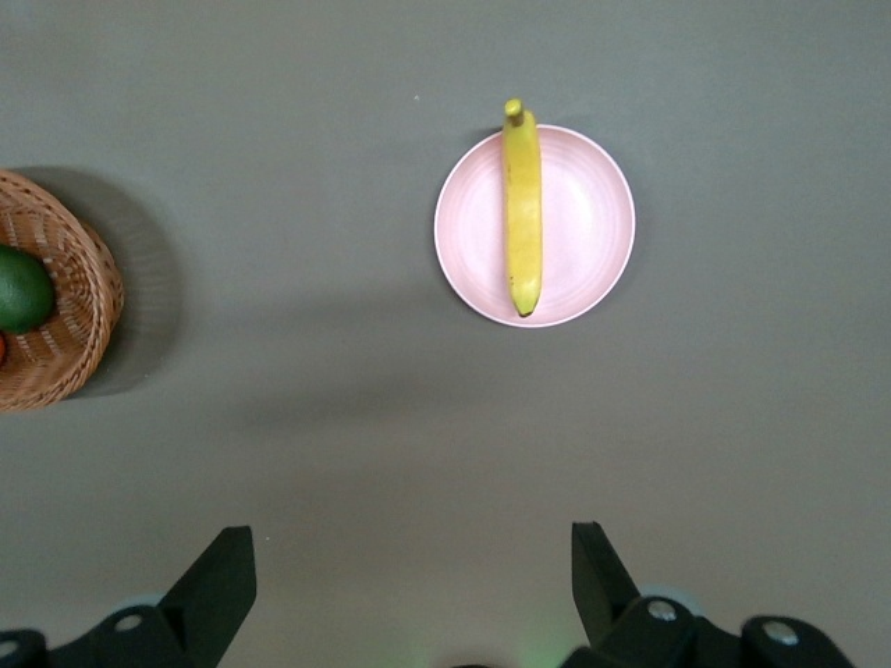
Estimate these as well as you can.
At which pixel can you see the banana, and how far away, in centimetres? Don't guess: give "can't see it" if it isn't shown. Answer: (521,208), 50.5 cm
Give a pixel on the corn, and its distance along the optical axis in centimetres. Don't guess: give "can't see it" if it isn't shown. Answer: can't see it
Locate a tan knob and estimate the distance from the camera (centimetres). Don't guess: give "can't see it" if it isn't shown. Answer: can't see it
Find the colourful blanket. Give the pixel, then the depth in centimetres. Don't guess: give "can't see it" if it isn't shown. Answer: can't see it
